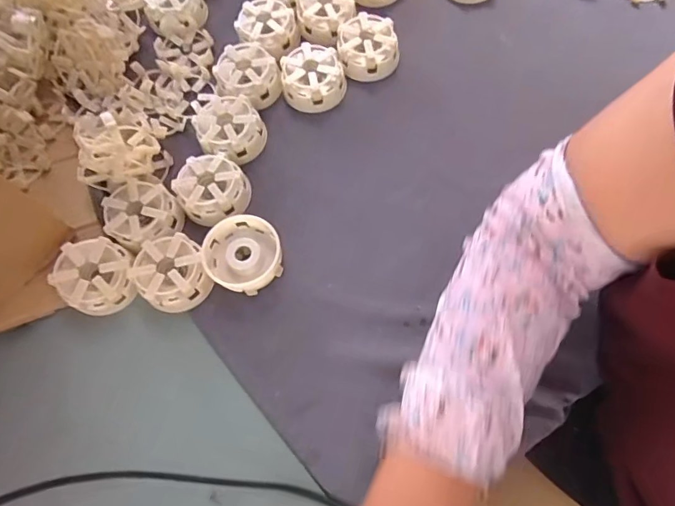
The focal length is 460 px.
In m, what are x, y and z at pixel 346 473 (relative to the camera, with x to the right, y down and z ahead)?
(0.007, 0.173, 0.351)

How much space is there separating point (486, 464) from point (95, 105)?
0.508m

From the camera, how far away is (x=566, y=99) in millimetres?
477

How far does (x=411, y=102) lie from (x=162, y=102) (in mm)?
264

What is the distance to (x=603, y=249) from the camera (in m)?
0.275

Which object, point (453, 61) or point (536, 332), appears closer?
point (536, 332)

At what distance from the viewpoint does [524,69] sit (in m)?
0.506

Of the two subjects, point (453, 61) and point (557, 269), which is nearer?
point (557, 269)

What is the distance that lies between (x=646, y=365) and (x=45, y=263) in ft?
1.651

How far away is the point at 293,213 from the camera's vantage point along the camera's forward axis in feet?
1.470

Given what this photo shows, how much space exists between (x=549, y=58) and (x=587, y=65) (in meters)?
0.042

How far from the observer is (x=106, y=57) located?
0.502 m

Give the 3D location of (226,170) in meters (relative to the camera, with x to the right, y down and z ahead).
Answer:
(-0.104, -0.077, 0.452)

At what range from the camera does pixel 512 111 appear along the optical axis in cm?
48.2

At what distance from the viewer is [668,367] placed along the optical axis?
0.891 feet

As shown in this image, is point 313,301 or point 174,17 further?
point 174,17

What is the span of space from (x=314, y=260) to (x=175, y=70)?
27.1 cm

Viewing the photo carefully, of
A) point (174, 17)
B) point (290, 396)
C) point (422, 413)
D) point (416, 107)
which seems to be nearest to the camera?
point (422, 413)

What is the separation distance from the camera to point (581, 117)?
46.8 cm

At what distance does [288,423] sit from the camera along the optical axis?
0.375m

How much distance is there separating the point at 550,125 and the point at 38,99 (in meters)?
0.535

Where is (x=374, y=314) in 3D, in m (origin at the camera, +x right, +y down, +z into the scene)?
(0.034, 0.055, 0.405)

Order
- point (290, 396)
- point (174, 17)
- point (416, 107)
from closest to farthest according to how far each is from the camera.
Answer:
point (290, 396) → point (416, 107) → point (174, 17)
